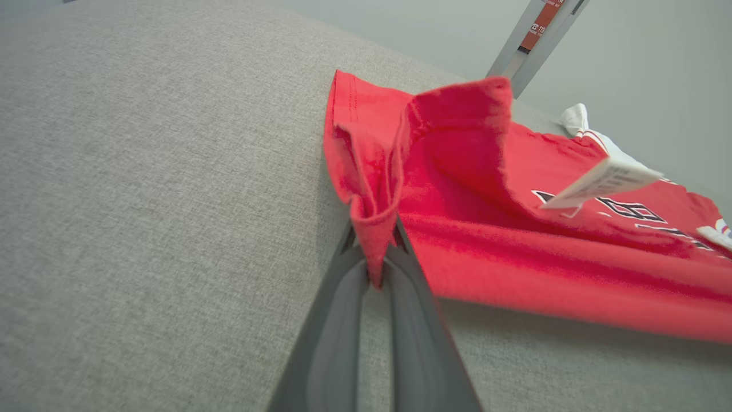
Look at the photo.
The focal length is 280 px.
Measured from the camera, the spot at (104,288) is 0.111 metres away.
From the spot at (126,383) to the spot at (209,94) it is 0.172 metres.
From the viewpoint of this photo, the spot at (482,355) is 0.135 metres away.
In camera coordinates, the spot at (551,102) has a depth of 0.665 metres.
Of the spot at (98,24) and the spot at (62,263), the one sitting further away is the spot at (98,24).
